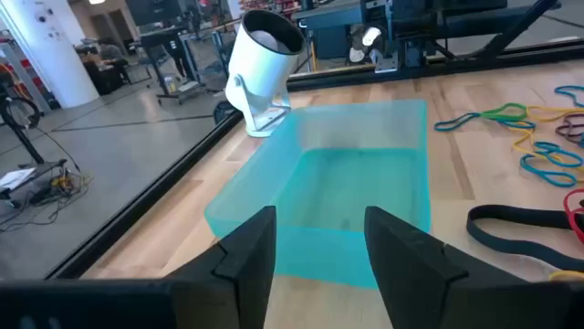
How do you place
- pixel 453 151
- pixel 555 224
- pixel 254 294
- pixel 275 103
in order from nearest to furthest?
pixel 254 294, pixel 555 224, pixel 453 151, pixel 275 103

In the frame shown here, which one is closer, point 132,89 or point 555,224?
point 555,224

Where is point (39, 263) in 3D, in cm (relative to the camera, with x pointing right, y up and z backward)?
(-130.5, -49.3, -149.7)

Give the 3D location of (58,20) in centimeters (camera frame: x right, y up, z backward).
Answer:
(-279.2, 173.6, -346.4)

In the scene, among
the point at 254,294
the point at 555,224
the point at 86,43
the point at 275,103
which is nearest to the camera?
the point at 254,294

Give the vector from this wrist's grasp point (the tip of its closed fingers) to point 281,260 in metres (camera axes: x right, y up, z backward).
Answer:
(-0.020, -0.053, -0.117)

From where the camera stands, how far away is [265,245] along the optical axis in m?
0.082

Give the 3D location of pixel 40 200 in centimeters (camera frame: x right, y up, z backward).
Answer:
(-175.9, -23.0, -202.4)

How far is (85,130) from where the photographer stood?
9.699 ft

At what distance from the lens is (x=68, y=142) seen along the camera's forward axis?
2777 millimetres

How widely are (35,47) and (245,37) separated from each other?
432.0 centimetres

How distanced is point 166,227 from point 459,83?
1.629 feet

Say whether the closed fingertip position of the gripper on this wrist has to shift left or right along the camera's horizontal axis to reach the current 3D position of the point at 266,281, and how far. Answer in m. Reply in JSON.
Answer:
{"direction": "left", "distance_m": 0.018}

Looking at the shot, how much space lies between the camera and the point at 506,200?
24.1cm

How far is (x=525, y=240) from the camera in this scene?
20.1cm

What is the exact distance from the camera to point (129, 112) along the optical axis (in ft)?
10.139

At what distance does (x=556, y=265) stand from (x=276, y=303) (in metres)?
0.186

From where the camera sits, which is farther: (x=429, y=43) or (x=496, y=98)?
(x=429, y=43)

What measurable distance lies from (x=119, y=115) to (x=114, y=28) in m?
1.568

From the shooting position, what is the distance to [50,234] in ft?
5.515

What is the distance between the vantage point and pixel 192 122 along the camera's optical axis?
8.212ft

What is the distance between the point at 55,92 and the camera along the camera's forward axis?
12.173 ft

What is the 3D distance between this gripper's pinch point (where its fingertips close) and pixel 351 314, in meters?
0.114

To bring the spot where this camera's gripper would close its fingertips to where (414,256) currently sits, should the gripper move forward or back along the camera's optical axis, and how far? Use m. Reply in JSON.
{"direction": "back", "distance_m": 0.039}

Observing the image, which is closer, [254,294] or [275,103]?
[254,294]

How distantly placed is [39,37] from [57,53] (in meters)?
0.209

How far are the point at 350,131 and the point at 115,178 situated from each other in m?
2.107
